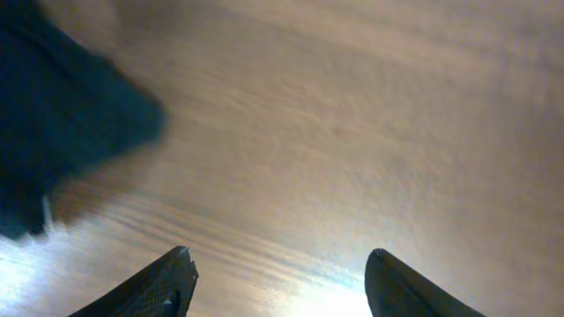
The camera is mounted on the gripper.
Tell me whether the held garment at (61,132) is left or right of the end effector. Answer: left
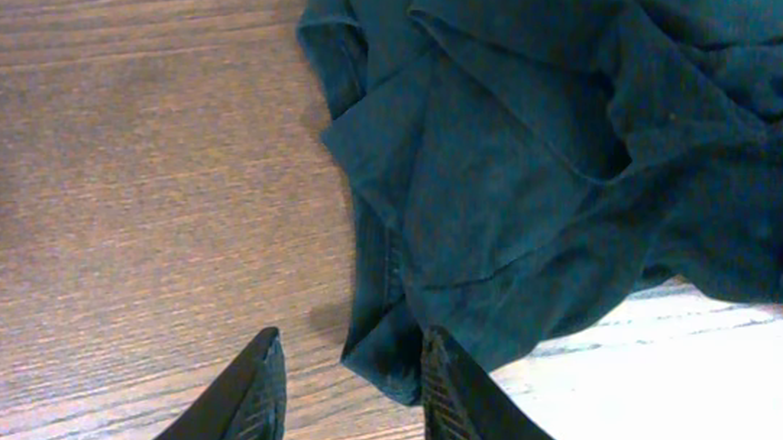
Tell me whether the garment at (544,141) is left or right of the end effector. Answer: right
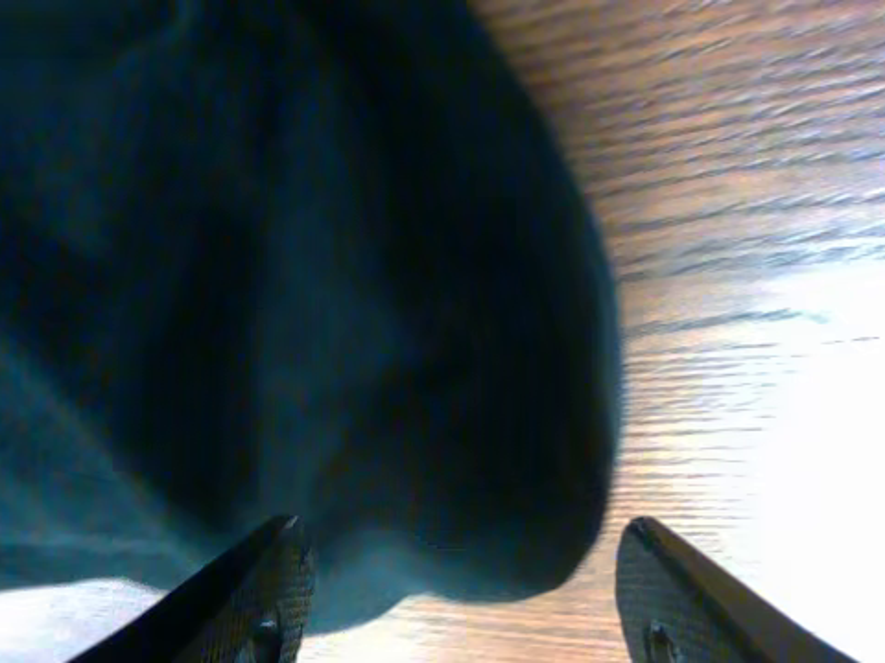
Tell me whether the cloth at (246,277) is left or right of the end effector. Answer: left
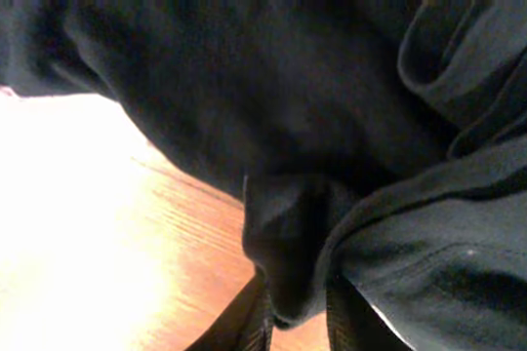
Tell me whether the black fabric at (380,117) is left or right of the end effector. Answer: right
